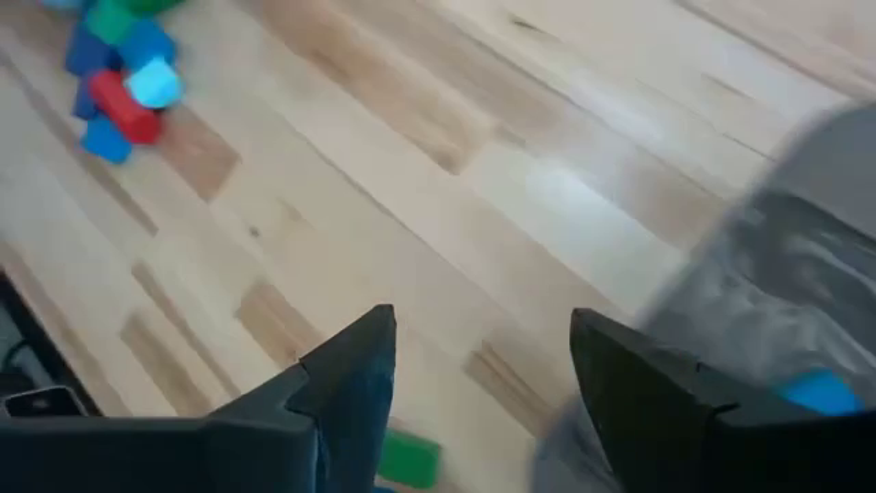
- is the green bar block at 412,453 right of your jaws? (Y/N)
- N
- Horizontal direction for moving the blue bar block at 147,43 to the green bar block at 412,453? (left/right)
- right
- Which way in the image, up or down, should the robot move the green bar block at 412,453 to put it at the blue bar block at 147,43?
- up
